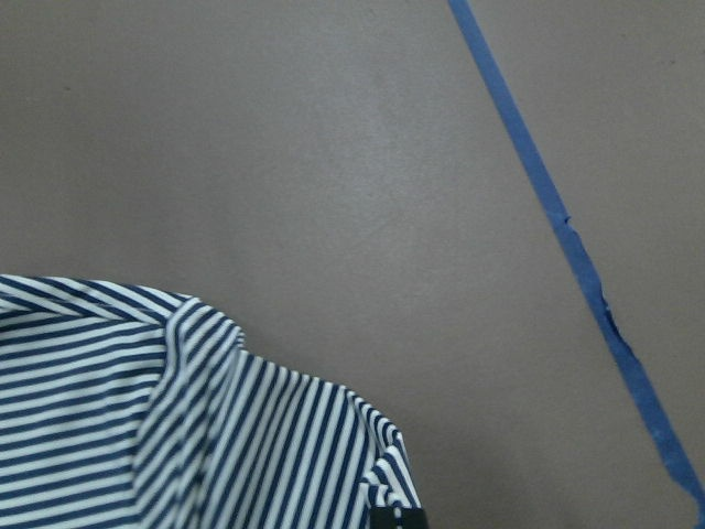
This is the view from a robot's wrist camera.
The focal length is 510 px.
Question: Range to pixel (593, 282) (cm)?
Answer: 22.8 cm

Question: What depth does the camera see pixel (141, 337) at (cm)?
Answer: 21.8 cm

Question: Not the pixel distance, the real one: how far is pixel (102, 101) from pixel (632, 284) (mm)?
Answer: 276 mm

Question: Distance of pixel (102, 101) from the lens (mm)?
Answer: 268 mm

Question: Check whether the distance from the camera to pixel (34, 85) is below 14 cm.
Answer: no

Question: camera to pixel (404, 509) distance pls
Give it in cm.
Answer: 15.6 cm

